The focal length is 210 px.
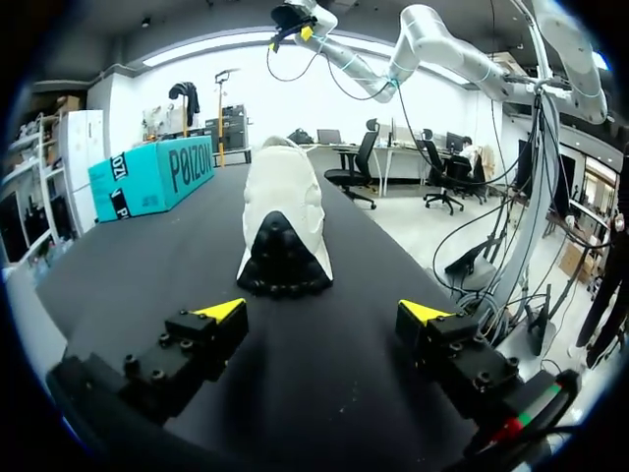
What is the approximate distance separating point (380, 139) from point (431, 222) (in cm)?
171.2

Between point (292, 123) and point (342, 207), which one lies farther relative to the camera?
point (292, 123)

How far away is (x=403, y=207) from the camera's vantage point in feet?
8.565

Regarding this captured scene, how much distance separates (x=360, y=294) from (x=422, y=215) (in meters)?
2.548

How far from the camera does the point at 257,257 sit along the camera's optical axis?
0.159m

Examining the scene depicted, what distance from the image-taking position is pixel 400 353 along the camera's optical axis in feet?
0.399

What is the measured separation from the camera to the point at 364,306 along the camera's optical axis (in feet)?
0.550

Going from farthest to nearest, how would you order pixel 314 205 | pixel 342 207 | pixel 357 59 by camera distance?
pixel 357 59 → pixel 342 207 → pixel 314 205

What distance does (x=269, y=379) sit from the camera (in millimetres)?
105

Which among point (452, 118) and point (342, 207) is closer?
point (342, 207)

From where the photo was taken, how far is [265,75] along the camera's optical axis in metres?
2.458

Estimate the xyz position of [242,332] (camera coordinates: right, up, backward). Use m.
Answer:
(-0.041, -0.054, -0.095)

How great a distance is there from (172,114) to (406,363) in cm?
362.7

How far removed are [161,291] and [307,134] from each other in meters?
3.190

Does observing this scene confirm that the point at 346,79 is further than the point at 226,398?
Yes

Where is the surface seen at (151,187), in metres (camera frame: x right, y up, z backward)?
(-0.366, 0.096, -0.336)

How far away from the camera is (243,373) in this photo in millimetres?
106

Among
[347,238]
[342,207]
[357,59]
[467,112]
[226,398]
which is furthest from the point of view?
[467,112]

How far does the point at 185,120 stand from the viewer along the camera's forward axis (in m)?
2.010

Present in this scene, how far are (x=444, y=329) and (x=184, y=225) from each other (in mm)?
377

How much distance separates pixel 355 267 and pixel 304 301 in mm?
72

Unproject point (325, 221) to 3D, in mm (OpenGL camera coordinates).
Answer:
(11, 15, -328)

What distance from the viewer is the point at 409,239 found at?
1.852 m
